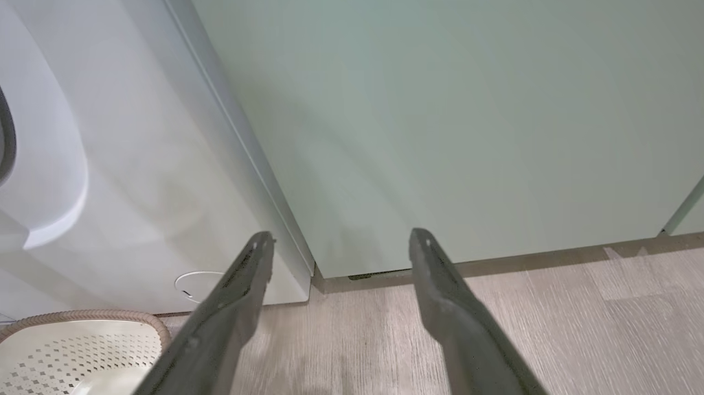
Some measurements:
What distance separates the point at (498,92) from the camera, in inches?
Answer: ~9.6 inches
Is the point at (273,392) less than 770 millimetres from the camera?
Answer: yes
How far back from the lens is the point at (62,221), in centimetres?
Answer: ~34.5 centimetres
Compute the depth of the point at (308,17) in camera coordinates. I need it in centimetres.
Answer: ~19.6 centimetres
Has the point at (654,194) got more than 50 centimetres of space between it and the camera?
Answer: no
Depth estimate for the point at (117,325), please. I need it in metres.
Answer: ~0.388 metres
